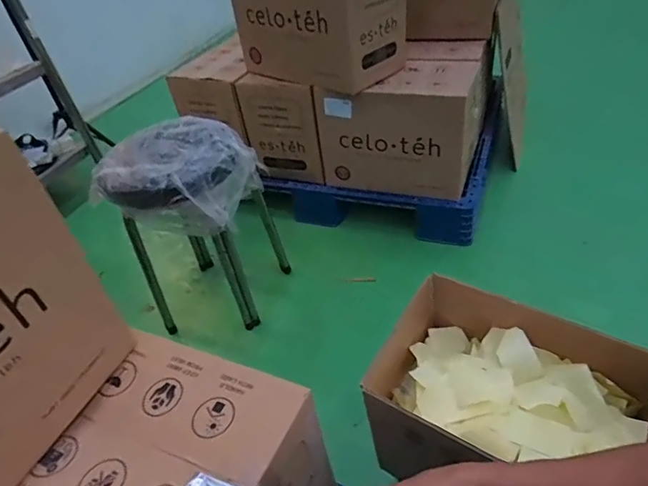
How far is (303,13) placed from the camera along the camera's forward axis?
1.228 metres

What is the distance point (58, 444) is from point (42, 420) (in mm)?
65

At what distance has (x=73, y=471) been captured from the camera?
54.9 cm

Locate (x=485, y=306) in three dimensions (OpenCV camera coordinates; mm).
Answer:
(268, 105, 743)

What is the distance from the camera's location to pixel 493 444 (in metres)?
0.632

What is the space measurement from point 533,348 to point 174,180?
0.758 metres

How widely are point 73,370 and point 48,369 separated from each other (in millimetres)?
33

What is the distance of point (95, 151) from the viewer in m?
1.905

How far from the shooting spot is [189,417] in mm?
579

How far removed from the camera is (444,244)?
1490 mm

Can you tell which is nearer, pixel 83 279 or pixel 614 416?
pixel 83 279

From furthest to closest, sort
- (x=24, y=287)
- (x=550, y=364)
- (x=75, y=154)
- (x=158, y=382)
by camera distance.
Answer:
1. (x=75, y=154)
2. (x=550, y=364)
3. (x=158, y=382)
4. (x=24, y=287)

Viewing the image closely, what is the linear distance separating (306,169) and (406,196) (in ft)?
1.133

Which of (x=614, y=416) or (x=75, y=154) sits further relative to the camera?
(x=75, y=154)

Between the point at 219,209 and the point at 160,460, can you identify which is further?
the point at 219,209

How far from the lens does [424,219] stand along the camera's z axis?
4.782ft

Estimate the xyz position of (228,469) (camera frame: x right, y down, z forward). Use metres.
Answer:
(-0.107, 0.255, 0.519)

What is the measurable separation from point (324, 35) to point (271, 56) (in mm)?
233

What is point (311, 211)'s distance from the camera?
1.626 metres

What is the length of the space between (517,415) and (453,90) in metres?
0.914

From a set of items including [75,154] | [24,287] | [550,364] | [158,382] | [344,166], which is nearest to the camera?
[24,287]

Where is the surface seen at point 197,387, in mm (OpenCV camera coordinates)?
(-165, 189, 610)

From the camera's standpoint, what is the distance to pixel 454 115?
1.233m
